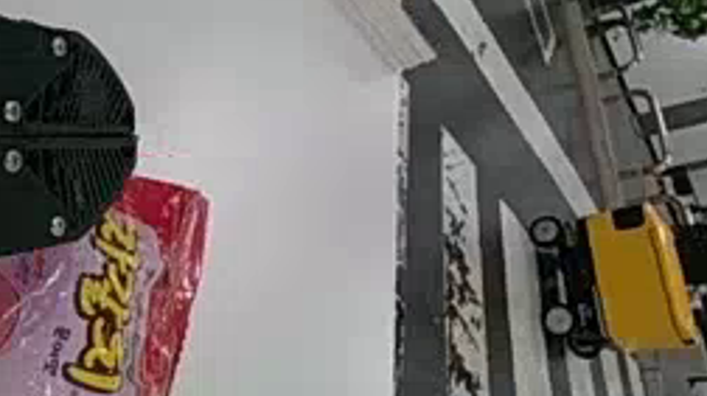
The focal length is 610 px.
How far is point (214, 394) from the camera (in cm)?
31.2
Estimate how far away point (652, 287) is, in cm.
320.2
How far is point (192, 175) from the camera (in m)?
0.344
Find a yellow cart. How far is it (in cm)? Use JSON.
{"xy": [610, 265], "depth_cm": 333.5}
